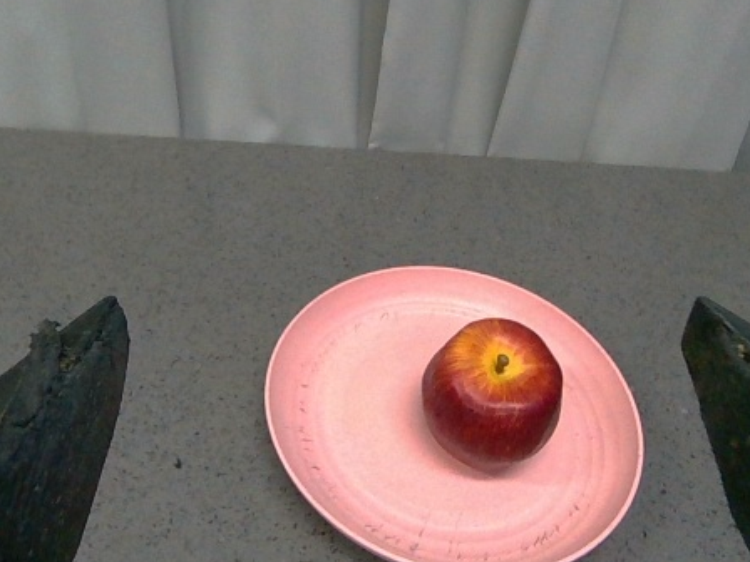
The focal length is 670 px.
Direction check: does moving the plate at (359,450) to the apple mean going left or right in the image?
Right

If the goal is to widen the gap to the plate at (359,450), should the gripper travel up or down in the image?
Up

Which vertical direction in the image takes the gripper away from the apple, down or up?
Up

